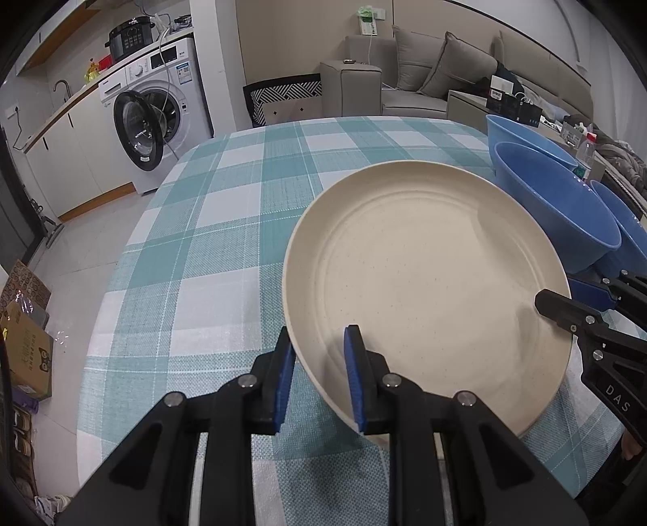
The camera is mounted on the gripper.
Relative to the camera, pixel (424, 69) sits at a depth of 1039mm.
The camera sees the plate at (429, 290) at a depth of 153mm.
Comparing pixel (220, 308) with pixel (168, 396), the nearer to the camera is pixel (168, 396).
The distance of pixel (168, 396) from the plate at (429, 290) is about 154mm.
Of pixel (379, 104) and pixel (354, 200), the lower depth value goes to pixel (354, 200).
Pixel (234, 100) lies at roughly 1061mm from the camera.
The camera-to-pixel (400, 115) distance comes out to 933mm.
